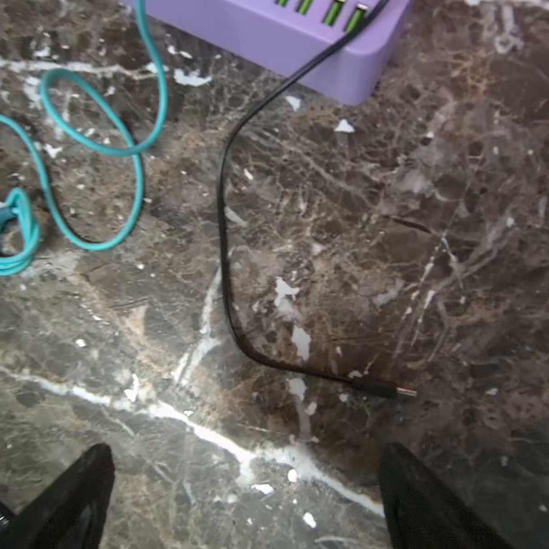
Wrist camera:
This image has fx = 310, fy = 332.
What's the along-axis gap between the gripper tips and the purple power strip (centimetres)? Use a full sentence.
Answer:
The purple power strip lies ahead of the gripper tips, along the gripper axis, by 10.1cm.
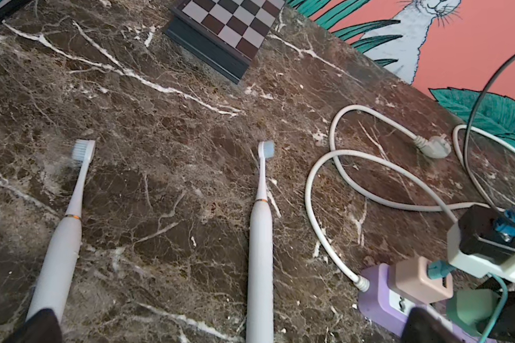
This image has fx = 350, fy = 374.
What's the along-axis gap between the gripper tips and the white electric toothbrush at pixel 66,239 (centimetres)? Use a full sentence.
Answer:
The white electric toothbrush at pixel 66,239 lies ahead of the gripper tips, along the gripper axis, by 15.1cm.
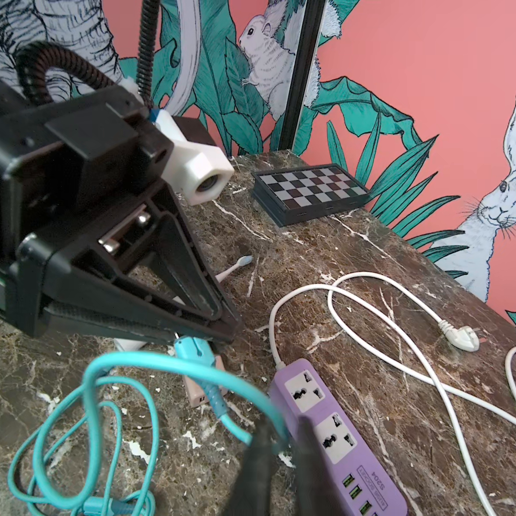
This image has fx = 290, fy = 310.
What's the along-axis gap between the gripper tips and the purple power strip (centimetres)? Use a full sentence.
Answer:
The purple power strip lies ahead of the gripper tips, along the gripper axis, by 15.6cm.
